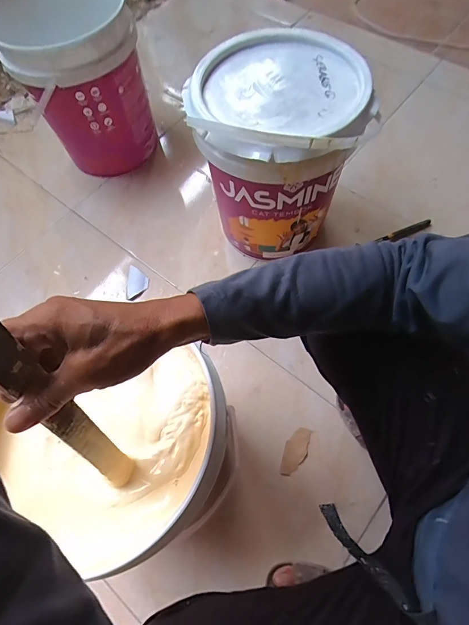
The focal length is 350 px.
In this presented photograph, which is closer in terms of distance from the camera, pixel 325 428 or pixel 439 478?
pixel 439 478

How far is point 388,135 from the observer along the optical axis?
3.054 feet

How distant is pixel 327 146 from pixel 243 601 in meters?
0.556

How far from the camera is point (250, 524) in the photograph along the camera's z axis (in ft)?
1.988

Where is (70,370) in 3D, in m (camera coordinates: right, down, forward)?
(-0.112, 0.040, 0.235)

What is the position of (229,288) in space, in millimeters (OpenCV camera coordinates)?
(-4, -18, 277)

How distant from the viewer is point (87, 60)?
712 mm

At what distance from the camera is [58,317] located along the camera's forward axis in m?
0.237

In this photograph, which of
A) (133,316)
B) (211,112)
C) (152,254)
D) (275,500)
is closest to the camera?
(133,316)

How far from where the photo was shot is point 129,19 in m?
0.744

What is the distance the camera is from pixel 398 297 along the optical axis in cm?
31.5

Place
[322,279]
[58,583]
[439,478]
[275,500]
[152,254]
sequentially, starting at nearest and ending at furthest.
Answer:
1. [58,583]
2. [322,279]
3. [439,478]
4. [275,500]
5. [152,254]

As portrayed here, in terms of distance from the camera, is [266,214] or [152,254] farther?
[152,254]

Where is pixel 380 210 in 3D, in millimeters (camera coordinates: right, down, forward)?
(354, -247, 851)

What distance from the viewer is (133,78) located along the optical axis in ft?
2.609

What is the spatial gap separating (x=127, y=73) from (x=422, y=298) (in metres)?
0.804

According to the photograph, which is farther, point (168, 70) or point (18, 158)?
point (168, 70)

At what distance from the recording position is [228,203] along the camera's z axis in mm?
690

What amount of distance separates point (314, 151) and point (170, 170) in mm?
595

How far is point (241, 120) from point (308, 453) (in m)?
0.591

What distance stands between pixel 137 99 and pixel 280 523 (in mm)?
950

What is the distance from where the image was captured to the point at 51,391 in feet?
0.778

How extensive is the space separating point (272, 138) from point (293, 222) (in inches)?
9.04
